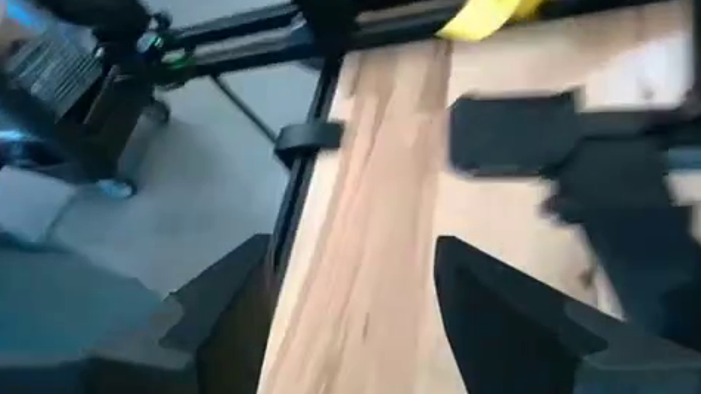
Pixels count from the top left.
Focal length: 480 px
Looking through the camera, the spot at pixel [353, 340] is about 11.0 inches away.
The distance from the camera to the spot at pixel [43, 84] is 52.7 inches.
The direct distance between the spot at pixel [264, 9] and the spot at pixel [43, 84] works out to 47.6 inches.
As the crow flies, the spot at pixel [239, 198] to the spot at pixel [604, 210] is 51.6 inches.
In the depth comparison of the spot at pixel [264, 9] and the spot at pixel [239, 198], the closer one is the spot at pixel [264, 9].
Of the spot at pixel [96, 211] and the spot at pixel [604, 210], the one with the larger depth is the spot at pixel [96, 211].
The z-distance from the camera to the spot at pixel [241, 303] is 2.9 inches.
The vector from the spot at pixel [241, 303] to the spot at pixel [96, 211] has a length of 67.9 inches.
